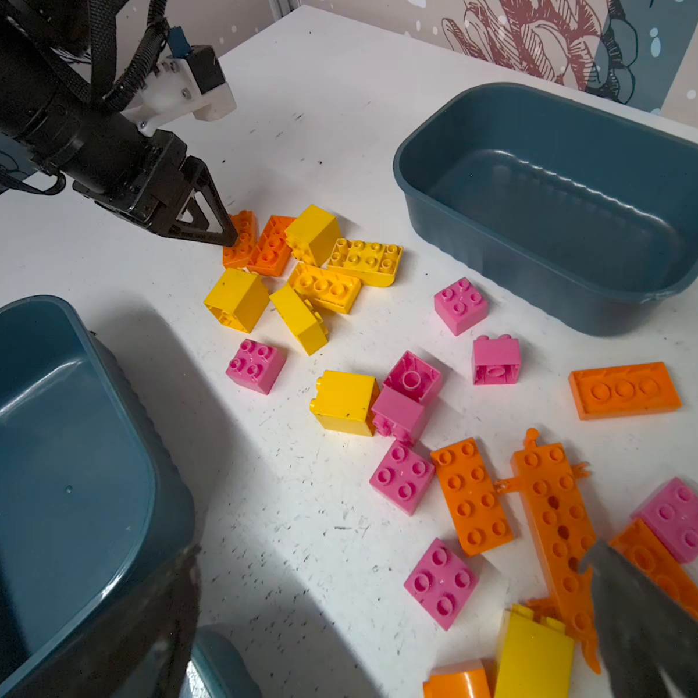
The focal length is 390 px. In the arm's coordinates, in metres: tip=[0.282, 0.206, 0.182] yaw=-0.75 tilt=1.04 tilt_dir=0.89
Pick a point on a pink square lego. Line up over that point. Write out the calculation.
Pink square lego: at (442, 580)
Where the gripper would land: (426, 591)
Error right in the picture ≈ 0.009 m
Error up in the picture ≈ 0.005 m
Picture right, in the arm's axes = (cos(yaw), sin(yaw)) = (cos(-0.75), sin(-0.75)) = (0.732, -0.682)
Picture up, in the arm's axes = (-sin(yaw), cos(yaw)) = (0.682, 0.732)
Move = error right * picture right + error up * picture up = 0.009 * (0.732, -0.682) + 0.005 * (0.682, 0.732) = (0.010, -0.002) m
New position = tip + move = (0.282, 0.206) + (0.010, -0.002) = (0.292, 0.204) m
Length of the move = sqrt(0.010^2 + (-0.002)^2) = 0.010 m
Lined up before moving (within 0.02 m)? 0.010 < 0.02, so yes
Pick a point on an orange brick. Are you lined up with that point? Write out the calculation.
Orange brick: at (621, 391)
Where the gripper would land: (426, 591)
Error right in the picture ≈ 0.140 m
Error up in the picture ≈ 0.110 m
Picture right, in the arm's axes = (cos(yaw), sin(yaw)) = (cos(-0.75), sin(-0.75)) = (0.732, -0.682)
Picture up, in the arm's axes = (-sin(yaw), cos(yaw)) = (0.682, 0.732)
Move = error right * picture right + error up * picture up = 0.140 * (0.732, -0.682) + 0.110 * (0.682, 0.732) = (0.177, -0.015) m
New position = tip + move = (0.282, 0.206) + (0.177, -0.015) = (0.459, 0.191) m
Length of the move = sqrt(0.177^2 + (-0.015)^2) = 0.178 m
Lined up (within 0.02 m)? 0.178 >= 0.02, so no
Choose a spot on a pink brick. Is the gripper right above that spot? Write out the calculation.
Pink brick: at (404, 473)
Where the gripper would land: (426, 591)
Error right in the picture ≈ -0.011 m
Error up in the picture ≈ 0.062 m
Picture right, in the arm's axes = (cos(yaw), sin(yaw)) = (cos(-0.75), sin(-0.75)) = (0.732, -0.682)
Picture up, in the arm's axes = (-sin(yaw), cos(yaw)) = (0.682, 0.732)
Move = error right * picture right + error up * picture up = -0.011 * (0.732, -0.682) + 0.062 * (0.682, 0.732) = (0.034, 0.053) m
New position = tip + move = (0.282, 0.206) + (0.034, 0.053) = (0.316, 0.259) m
Length of the move = sqrt(0.034^2 + 0.053^2) = 0.063 m
Lined up (within 0.02 m)? 0.063 >= 0.02, so no
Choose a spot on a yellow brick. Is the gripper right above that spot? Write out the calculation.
Yellow brick: at (237, 299)
Where the gripper would land: (426, 591)
Error right in the picture ≈ -0.146 m
Error up in the picture ≈ 0.198 m
Picture right, in the arm's axes = (cos(yaw), sin(yaw)) = (cos(-0.75), sin(-0.75)) = (0.732, -0.682)
Picture up, in the arm's axes = (-sin(yaw), cos(yaw)) = (0.682, 0.732)
Move = error right * picture right + error up * picture up = -0.146 * (0.732, -0.682) + 0.198 * (0.682, 0.732) = (0.028, 0.245) m
New position = tip + move = (0.282, 0.206) + (0.028, 0.245) = (0.310, 0.451) m
Length of the move = sqrt(0.028^2 + 0.245^2) = 0.247 m
Lined up (within 0.02 m)? 0.247 >= 0.02, so no
